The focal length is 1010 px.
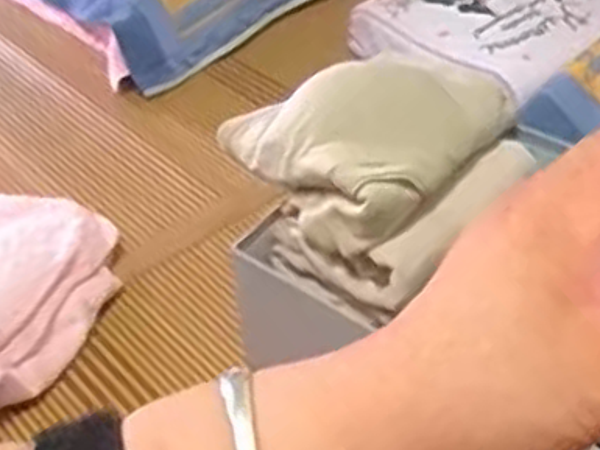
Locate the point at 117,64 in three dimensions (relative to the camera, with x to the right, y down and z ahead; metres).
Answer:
(-0.183, -0.162, 1.021)

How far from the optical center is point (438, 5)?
100.9 centimetres

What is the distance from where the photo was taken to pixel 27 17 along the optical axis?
3.909 feet

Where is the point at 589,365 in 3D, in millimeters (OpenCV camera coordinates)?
(65, 32, 226)

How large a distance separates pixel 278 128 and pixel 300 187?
4.7 cm

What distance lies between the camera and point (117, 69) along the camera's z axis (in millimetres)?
1020

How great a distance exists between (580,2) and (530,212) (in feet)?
2.731

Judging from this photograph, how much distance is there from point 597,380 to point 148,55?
0.850 metres

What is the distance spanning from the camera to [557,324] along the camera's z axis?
0.228 metres

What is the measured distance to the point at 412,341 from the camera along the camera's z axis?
0.238 m

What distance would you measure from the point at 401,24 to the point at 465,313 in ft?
2.627

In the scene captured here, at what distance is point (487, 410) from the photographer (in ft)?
0.748

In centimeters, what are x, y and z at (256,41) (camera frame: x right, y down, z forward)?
(-4.7, -20.0, 109.2)

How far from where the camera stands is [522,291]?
232 mm

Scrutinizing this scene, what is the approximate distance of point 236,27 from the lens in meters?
1.081

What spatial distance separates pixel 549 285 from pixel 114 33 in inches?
34.05

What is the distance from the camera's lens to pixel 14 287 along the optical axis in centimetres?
75.0

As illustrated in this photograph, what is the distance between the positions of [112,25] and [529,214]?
2.812 feet
